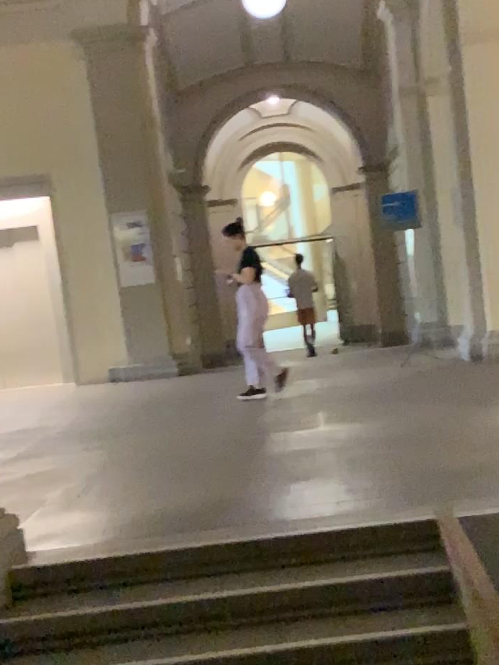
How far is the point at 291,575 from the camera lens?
15.1 feet

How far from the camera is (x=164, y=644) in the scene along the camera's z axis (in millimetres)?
4324

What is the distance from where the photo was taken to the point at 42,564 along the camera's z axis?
483cm

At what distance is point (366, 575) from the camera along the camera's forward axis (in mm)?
4456
